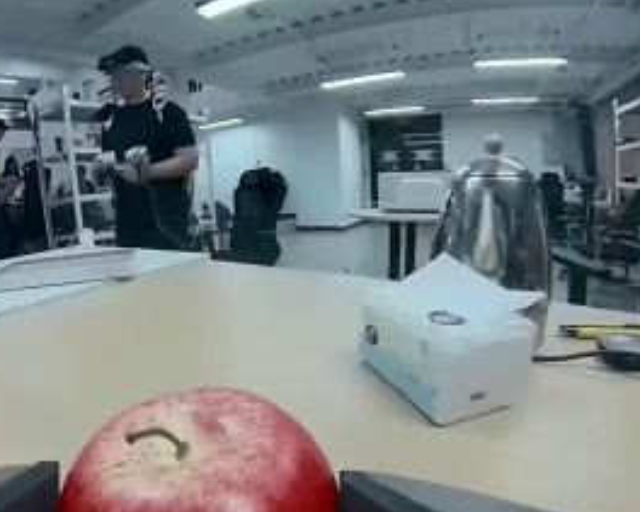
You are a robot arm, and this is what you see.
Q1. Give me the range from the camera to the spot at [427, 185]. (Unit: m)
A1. I'd say 2.422 m.

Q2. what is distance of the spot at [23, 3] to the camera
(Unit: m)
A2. About 2.218 m from the camera.

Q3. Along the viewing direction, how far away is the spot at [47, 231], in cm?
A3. 285.3 cm, roughly.

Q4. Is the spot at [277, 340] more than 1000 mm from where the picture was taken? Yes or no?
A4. no

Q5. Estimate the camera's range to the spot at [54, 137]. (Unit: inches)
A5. 110.4 in.

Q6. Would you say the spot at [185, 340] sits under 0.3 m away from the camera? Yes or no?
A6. no

